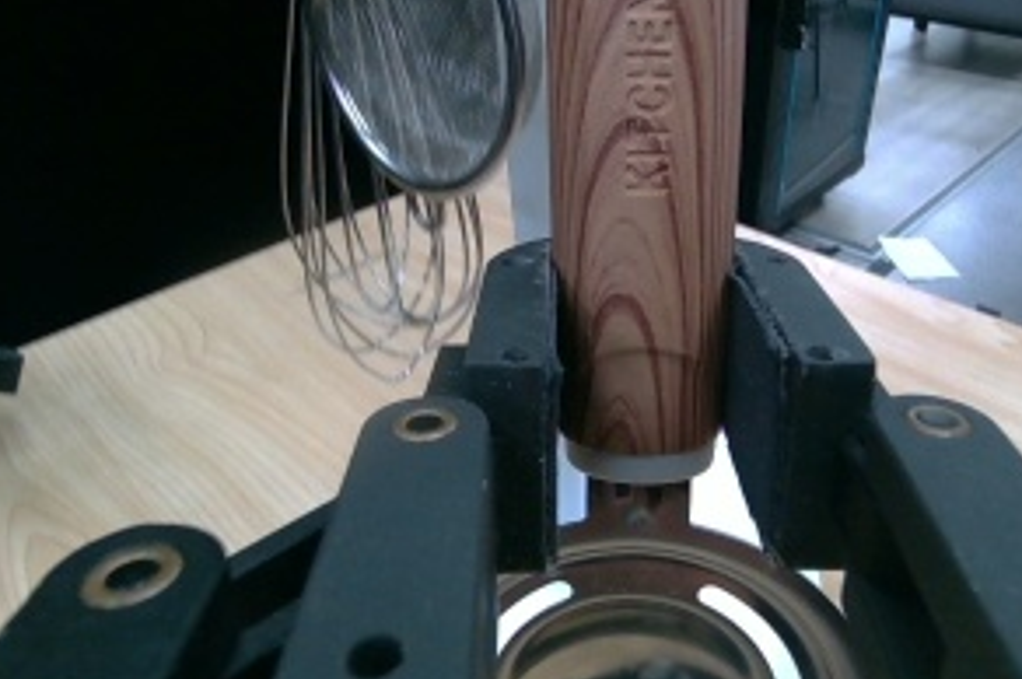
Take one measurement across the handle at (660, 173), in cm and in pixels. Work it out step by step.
Physical size: about 2.2 cm
Edge pixels: (554, 173), (736, 173)
Size in pixels = 736 - 554 = 182 px
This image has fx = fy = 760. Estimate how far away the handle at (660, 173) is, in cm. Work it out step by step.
Distance from the camera = focal length * physical size / size in pixels = 760 * 2.2 / 182 = 9.2 cm
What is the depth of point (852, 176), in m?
2.26
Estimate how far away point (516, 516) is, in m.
0.08
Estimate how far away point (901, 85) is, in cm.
296.9
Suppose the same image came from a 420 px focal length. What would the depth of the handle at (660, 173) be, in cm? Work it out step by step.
Distance from the camera = focal length * physical size / size in pixels = 420 * 2.2 / 182 = 5.1 cm
